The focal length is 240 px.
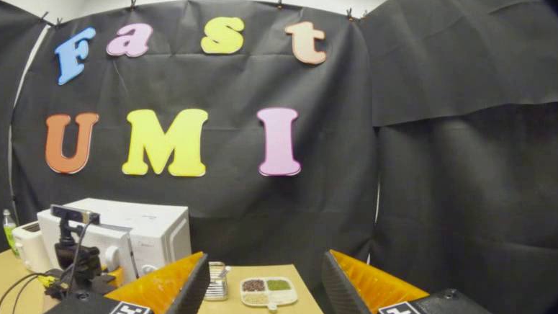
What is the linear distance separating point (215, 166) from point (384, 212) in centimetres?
73.7

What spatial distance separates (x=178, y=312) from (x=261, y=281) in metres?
0.64

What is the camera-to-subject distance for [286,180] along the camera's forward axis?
2.956 ft

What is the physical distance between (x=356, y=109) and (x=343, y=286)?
981mm

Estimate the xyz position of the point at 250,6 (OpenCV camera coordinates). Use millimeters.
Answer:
(-117, -864, 921)

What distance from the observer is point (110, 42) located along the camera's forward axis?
75.4 cm

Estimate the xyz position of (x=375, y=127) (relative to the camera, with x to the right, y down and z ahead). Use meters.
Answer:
(0.440, -0.152, 0.979)

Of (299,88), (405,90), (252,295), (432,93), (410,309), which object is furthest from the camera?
(299,88)

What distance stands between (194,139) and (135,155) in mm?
255

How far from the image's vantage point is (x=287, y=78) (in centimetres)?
93.6

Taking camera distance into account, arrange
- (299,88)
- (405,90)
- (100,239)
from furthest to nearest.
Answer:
(299,88) > (405,90) > (100,239)

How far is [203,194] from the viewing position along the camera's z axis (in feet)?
2.72

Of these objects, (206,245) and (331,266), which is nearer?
(331,266)

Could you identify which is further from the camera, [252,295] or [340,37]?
[340,37]

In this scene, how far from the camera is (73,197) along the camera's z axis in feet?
2.23

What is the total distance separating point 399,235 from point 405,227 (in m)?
0.05

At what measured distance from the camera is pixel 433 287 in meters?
0.55

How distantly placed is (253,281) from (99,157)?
2.625 ft

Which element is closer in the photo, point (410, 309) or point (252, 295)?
point (410, 309)

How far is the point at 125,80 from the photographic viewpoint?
78.7 cm

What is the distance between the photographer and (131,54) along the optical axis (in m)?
0.79

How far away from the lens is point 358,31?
1.02 meters

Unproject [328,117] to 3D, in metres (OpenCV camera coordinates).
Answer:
(0.214, -0.194, 0.960)
